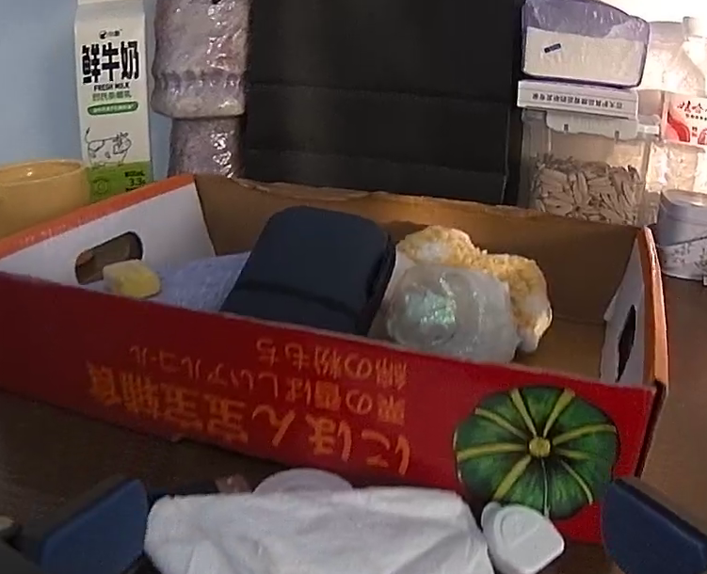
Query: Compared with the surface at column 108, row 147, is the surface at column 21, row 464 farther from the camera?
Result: No
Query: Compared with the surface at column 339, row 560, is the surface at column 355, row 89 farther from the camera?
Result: Yes
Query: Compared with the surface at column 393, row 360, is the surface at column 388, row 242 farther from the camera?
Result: Yes
